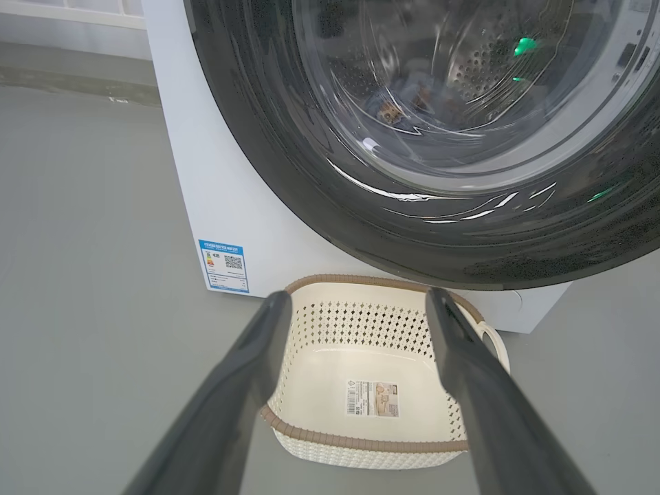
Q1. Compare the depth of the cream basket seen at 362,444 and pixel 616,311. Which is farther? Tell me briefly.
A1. My answer is pixel 616,311.

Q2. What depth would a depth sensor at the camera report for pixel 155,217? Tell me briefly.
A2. Around 75.7 centimetres.

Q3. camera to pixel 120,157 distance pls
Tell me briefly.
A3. The depth is 89.9 centimetres.

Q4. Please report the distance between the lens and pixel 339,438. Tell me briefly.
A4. Roughly 31.1 centimetres from the viewpoint.

